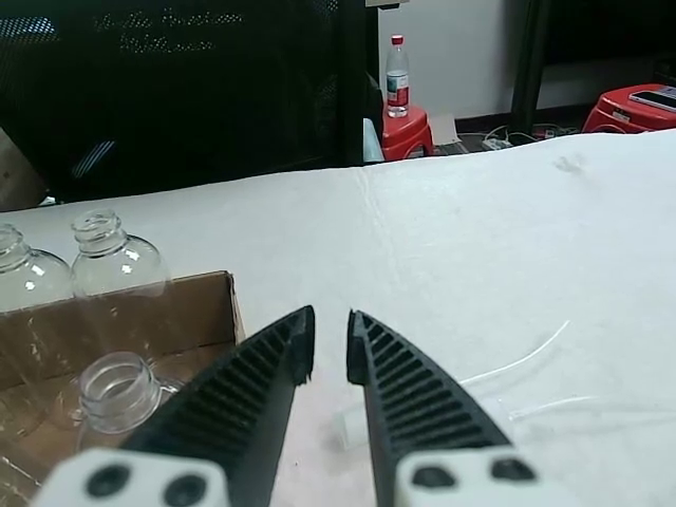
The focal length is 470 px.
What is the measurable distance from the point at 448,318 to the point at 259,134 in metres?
0.390

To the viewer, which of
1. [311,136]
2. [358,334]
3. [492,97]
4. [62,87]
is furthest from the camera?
[492,97]

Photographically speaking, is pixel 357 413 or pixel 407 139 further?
pixel 407 139

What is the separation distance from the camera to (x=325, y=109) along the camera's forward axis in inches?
23.33

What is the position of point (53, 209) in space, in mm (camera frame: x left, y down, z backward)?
(271, -41, -442)

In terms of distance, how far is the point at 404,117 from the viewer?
138.3cm

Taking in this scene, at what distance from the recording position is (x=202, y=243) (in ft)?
1.246

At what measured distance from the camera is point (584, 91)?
2130 millimetres

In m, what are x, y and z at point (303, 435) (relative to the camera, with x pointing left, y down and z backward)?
(0.022, 0.090, -0.237)

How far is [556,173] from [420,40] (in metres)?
1.709

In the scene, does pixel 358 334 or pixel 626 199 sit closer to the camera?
pixel 358 334

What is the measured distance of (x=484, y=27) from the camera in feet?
6.403

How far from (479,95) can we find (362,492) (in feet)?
7.095

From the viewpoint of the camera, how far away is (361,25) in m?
0.507

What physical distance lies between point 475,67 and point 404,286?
6.477 feet

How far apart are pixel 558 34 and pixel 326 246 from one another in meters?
1.913

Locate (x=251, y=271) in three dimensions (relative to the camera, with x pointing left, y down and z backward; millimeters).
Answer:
(69, 13, -345)

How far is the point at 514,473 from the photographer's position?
7.3cm

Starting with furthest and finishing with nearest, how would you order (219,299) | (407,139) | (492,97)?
(492,97)
(407,139)
(219,299)

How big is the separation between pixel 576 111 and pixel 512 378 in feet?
7.429

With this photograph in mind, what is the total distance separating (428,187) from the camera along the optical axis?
1.392 feet

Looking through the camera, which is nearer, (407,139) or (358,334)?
(358,334)

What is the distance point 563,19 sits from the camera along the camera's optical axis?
5.978 feet
